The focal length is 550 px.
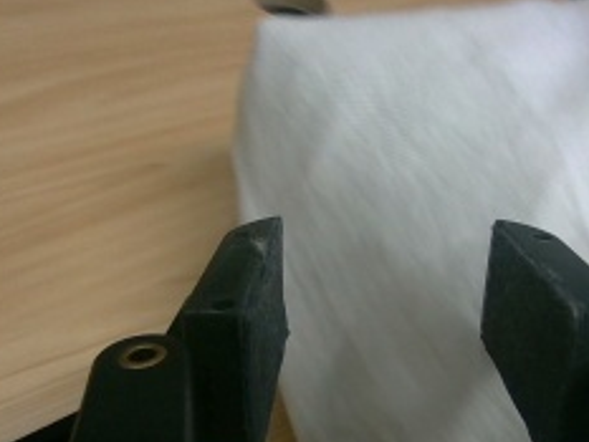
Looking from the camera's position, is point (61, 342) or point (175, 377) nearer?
point (175, 377)

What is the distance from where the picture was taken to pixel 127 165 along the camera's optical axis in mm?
244

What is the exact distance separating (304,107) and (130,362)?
0.13 metres

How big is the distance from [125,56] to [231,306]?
0.25 metres

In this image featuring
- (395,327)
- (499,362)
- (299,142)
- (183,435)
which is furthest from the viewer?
(299,142)

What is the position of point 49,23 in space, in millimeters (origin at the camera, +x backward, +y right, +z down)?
(-302, -128, -103)

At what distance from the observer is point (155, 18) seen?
322 millimetres

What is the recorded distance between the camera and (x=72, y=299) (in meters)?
0.20

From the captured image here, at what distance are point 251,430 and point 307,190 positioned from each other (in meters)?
0.10

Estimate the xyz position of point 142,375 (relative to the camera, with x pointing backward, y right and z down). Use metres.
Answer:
(-0.068, -0.018, 0.019)

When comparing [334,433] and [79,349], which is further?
[79,349]

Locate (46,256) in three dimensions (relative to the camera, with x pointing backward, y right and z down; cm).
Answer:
(-20.7, -9.0, 1.3)

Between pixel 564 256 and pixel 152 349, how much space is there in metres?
0.07

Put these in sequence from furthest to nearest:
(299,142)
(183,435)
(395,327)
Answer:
(299,142)
(395,327)
(183,435)

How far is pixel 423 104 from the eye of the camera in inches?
6.97

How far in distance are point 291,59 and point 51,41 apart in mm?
162

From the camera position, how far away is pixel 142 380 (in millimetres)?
67

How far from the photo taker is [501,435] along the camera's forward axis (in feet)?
0.35

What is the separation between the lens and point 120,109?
0.27 metres

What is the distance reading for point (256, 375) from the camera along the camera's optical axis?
81 millimetres

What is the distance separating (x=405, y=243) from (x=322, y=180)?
36mm

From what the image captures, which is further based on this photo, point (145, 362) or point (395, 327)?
point (395, 327)

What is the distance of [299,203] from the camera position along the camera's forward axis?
0.17m
